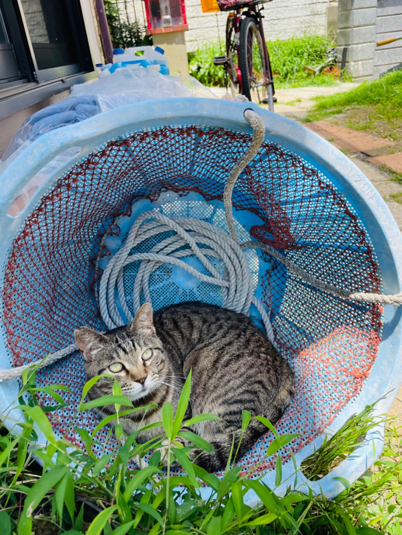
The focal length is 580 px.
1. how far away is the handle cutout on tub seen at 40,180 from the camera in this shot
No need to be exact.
About 35 in.
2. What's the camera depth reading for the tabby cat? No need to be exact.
35 in or so.
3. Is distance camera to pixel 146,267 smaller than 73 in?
yes
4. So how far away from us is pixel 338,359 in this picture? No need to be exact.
34 in.
